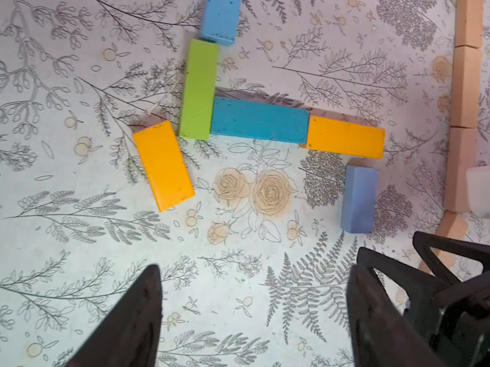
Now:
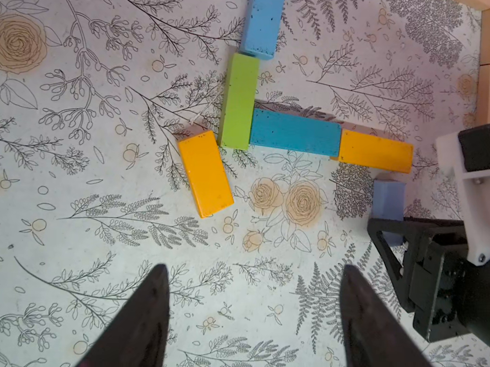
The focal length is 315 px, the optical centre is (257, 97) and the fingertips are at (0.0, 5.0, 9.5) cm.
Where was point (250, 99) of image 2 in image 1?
[211, 87]
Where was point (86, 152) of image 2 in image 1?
[33, 148]
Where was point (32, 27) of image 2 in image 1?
out of view
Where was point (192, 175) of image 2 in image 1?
[150, 167]
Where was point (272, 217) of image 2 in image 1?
[239, 208]
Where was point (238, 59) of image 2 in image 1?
[197, 46]
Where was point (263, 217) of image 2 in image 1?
[228, 208]
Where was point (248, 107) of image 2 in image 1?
[209, 96]
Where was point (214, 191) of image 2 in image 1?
[173, 183]
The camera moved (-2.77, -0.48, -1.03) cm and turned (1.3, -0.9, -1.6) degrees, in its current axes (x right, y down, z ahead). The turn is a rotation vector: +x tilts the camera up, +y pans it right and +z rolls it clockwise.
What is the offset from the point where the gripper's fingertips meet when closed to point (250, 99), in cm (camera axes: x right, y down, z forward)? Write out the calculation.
In image 1: (211, 87)
Lens distortion: small
Without the rotation = (211, 87) rotated by (-1.3, 0.9, 1.6) degrees = (216, 93)
Disparity in x = 216 − 250 = -34 px
Pixels from centre = 216 − 257 = -41 px
Depth = (focal length × move right − pixels from centre × move ahead) / disparity = (315 × (-2.77) − (-41) × (-1.03)) / (-34) = (-872.55 − 42.23) / (-34) = -914.78 / (-34) = 26.9 cm
Right of the camera = (x − centre x) × depth / focal length = (250 − 257) × 26.9 / 315 = -0.6 cm
Down from the camera = (y − centre y) × depth / focal length = (99 − 97) × 26.9 / 315 = 0.2 cm
Offset = (right, down, depth) − fingertips = (-0.6, 0.2, 26.9) − (0.0, 5.0, 9.5) = (-0.6, -4.8, 17.4) cm
Would the fingertips close on that exact spot? no
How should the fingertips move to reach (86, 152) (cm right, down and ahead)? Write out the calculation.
In image 1: (33, 148)
Lens distortion: small
Without the rotation = (33, 148) rotated by (-1.3, 0.9, 1.6) degrees = (38, 149)
Disparity in x = 38 − 86 = -48 px
Pixels from centre = 38 − 257 = -219 px
Depth = (focal length × move right − pixels from centre × move ahead) / disparity = (315 × (-2.77) − (-219) × (-1.03)) / (-48) = (-872.55 − 225.57) / (-48) = -1098.12 / (-48) = 22.9 cm
Right of the camera ≈ -12.4 cm
Down from the camera ≈ 3.7 cm
Offset = (right, down, depth) − fingertips = (-12.4, 3.7, 22.9) − (0.0, 5.0, 9.5) = (-12.4, -1.3, 13.4) cm
Would the fingertips close on that exact spot? no
